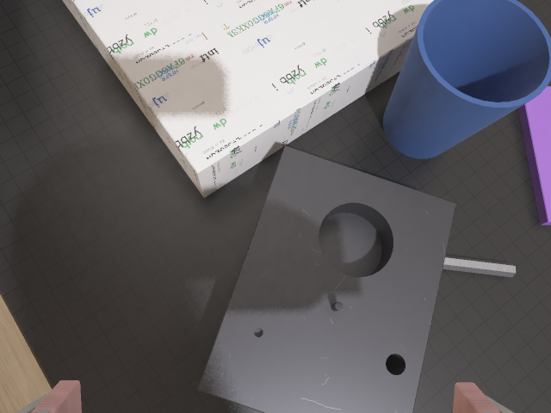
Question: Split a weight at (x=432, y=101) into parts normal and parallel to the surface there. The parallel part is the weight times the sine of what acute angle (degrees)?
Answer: 83 degrees

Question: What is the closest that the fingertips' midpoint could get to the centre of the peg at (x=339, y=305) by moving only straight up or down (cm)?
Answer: 5.1 cm

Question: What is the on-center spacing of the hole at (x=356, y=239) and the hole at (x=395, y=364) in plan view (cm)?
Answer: 6.7 cm

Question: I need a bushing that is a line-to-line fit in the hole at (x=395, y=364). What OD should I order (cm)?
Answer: 1.0 cm

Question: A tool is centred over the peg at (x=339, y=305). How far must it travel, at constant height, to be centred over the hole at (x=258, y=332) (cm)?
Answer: 4.2 cm

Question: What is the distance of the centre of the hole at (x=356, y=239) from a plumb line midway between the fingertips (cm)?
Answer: 8.7 cm

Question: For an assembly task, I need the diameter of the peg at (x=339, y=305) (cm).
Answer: 0.4 cm

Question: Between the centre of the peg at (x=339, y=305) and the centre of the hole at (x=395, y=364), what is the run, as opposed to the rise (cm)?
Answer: 4.1 cm

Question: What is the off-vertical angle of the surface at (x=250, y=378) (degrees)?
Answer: 90 degrees

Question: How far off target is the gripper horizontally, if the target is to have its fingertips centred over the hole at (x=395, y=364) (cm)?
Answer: 7.0 cm

